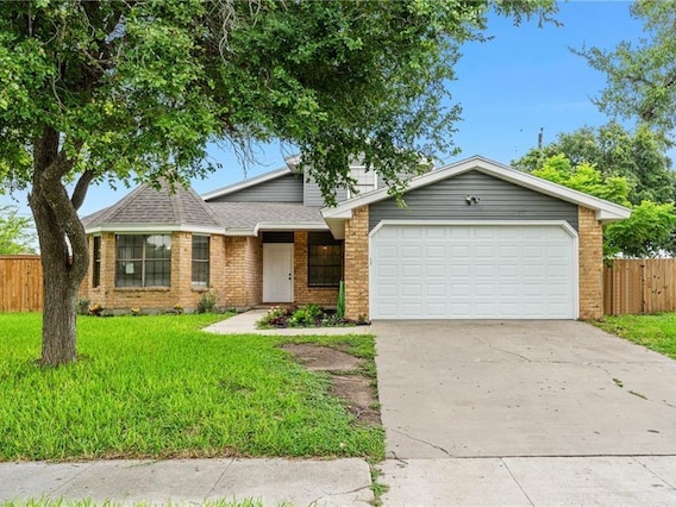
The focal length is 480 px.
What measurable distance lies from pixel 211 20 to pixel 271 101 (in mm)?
1303

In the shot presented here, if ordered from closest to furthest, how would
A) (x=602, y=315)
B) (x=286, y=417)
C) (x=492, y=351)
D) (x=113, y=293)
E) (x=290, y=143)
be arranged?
(x=286, y=417) → (x=290, y=143) → (x=492, y=351) → (x=602, y=315) → (x=113, y=293)

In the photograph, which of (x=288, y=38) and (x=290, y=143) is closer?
(x=288, y=38)

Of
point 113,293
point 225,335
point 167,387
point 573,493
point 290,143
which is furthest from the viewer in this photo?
point 113,293

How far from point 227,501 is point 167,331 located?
746cm

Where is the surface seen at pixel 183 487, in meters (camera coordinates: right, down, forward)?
(-1.09, 1.66, 3.37)

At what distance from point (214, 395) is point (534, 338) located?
6.27 m

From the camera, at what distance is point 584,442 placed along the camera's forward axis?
4198mm

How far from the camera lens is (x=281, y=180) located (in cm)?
1825

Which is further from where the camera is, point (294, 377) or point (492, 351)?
point (492, 351)

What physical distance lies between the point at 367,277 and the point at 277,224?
4971 mm

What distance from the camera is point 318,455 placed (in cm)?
389

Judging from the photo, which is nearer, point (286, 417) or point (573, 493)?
point (573, 493)

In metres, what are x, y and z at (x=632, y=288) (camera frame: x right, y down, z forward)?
(8.31, 0.99, 13.39)

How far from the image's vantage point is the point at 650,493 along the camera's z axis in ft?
10.7

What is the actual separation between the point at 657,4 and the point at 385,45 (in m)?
7.21

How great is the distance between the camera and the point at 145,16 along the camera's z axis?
4876mm

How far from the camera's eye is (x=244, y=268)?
590 inches

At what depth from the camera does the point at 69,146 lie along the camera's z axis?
4.90m

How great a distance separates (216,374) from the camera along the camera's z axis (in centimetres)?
607

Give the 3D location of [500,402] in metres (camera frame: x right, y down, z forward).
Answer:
(1.82, 1.68, 5.33)

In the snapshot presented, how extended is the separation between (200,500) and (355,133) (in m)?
5.03

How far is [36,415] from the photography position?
4628 mm
